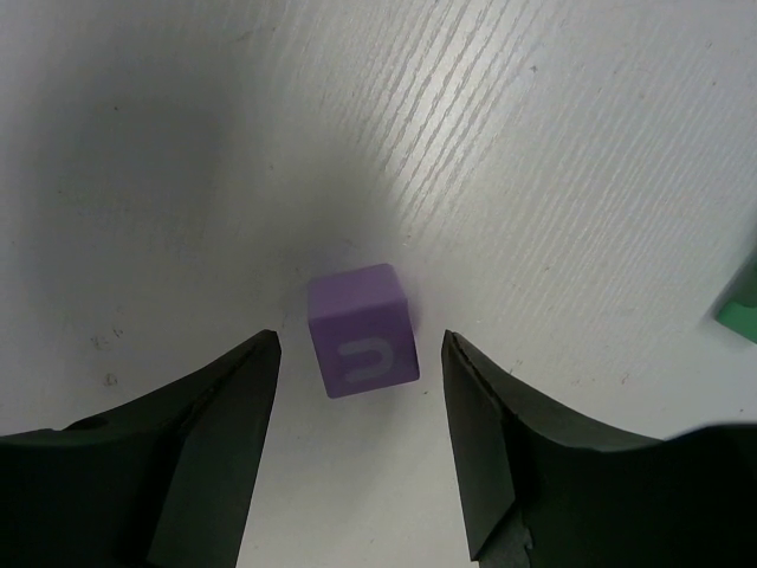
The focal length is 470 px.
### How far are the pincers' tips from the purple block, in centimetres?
Around 1.9 centimetres

